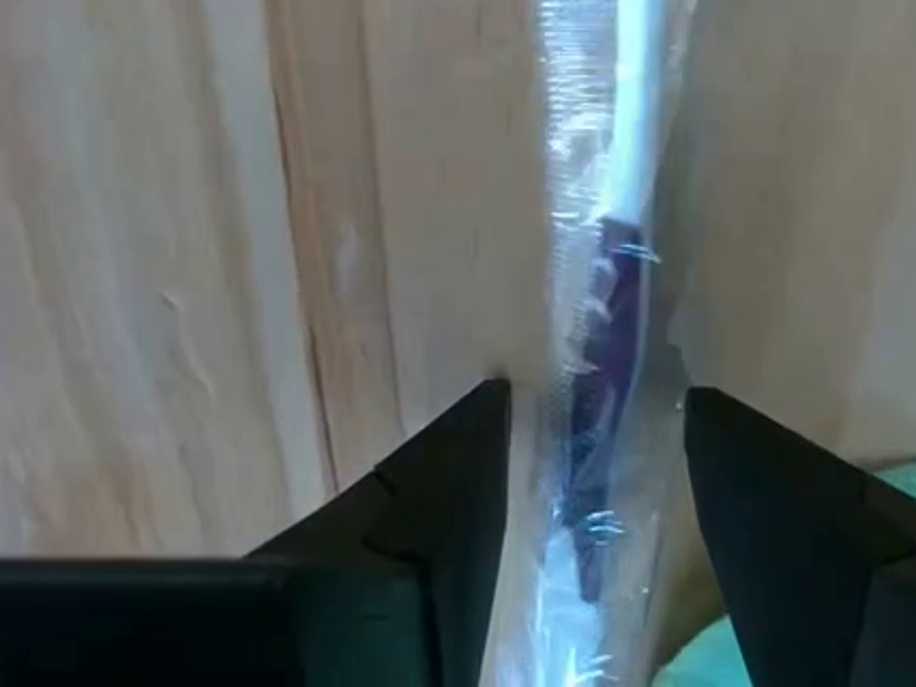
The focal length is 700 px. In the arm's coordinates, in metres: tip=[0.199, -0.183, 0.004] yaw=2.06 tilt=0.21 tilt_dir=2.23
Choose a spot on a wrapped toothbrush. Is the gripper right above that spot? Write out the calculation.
Wrapped toothbrush: pixel (597, 323)
Spot straight below the gripper: (593, 424)
Offset right in the image ≈ -0.001 m
Offset up in the image ≈ 0.017 m
Image right, in the arm's axes = (cos(yaw), sin(yaw)) = (cos(2.06), sin(2.06)) = (-0.470, 0.883)
Image up, in the arm's axes = (-sin(yaw), cos(yaw)) = (-0.883, -0.470)
Move = offset right × image right + offset up × image up = -0.001 × (-0.470, 0.883) + 0.017 × (-0.883, -0.470) = (-0.015, -0.009) m
New position = tip + move = (0.199, -0.183) + (-0.015, -0.009) = (0.184, -0.192) m
Length of the move = √((-0.015)² + (-0.009)²) = 0.017 m
Lined up (within 0.02 m)? 0.017 < 0.02, so yes
